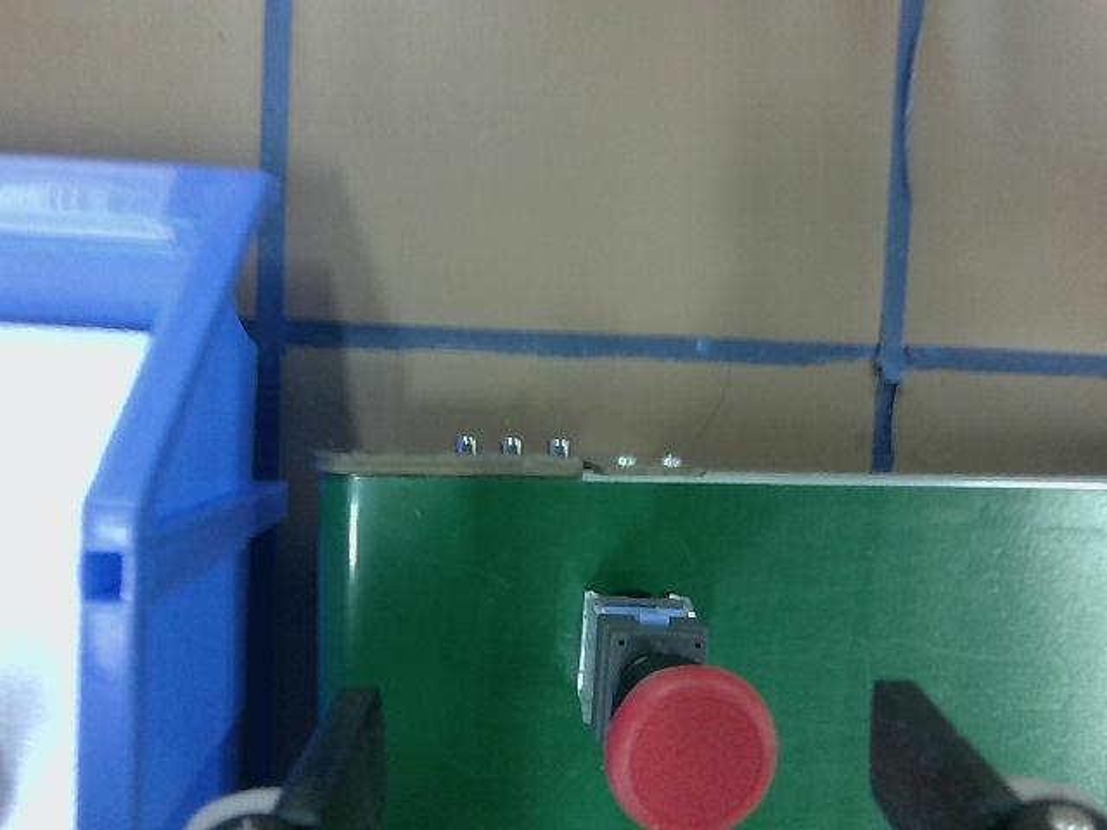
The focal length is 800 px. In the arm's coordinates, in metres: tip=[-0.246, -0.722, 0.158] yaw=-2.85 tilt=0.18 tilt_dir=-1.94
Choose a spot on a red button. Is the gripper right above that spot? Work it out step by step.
Red button: pixel (689, 759)
Where the gripper would land: (571, 617)
Error right in the picture ≈ 0.020 m
Error up in the picture ≈ -0.022 m
Picture right, in the arm's axes = (cos(yaw), sin(yaw)) = (cos(-2.85), sin(-2.85)) = (-0.958, -0.287)
Picture up, in the arm's axes = (-sin(yaw), cos(yaw)) = (0.287, -0.958)
Move = error right × picture right + error up × picture up = 0.020 × (-0.958, -0.287) + (-0.022) × (0.287, -0.958) = (-0.025, 0.015) m
Target = tip + move = (-0.246, -0.722) + (-0.025, 0.015) = (-0.271, -0.707) m
Distance to move = √((-0.025)² + 0.015²) = 0.029 m
Lined up (within 0.02 m)? 0.029 ≥ 0.02, so no
